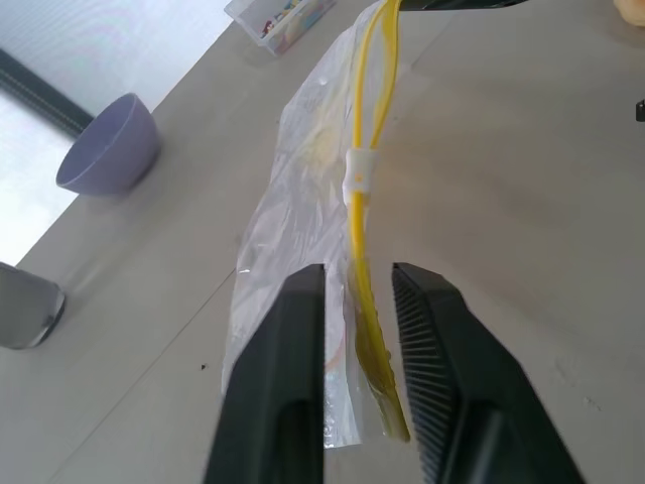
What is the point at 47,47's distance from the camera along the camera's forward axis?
68.1 centimetres

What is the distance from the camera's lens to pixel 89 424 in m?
0.296

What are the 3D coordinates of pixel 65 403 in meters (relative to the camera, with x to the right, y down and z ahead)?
(-0.217, 0.133, 0.330)

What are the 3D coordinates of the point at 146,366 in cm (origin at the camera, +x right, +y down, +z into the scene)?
(-13.0, 8.9, 29.0)

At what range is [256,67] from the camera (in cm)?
47.7

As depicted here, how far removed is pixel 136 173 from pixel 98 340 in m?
0.205

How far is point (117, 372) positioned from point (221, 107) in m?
0.315

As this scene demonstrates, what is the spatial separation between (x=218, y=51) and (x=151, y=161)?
23.2 centimetres

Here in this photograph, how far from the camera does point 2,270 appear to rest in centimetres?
38.2

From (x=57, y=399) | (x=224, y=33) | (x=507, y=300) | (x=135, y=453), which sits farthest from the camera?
(x=224, y=33)

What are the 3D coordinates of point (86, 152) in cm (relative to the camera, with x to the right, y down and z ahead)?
(-31.2, -12.1, 51.7)

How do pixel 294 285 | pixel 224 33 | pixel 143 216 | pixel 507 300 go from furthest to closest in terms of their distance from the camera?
pixel 224 33 > pixel 143 216 > pixel 507 300 > pixel 294 285

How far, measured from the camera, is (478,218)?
0.641 ft

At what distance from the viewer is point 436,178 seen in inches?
8.80

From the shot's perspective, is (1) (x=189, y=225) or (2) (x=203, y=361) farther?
(1) (x=189, y=225)

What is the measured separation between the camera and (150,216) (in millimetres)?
427

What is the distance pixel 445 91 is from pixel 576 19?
0.259ft

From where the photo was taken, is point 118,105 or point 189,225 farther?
point 118,105

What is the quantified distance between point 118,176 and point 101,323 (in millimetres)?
172

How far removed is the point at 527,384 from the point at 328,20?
0.448 meters

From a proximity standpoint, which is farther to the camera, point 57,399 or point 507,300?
point 57,399

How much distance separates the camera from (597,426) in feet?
0.426

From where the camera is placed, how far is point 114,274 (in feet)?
1.328
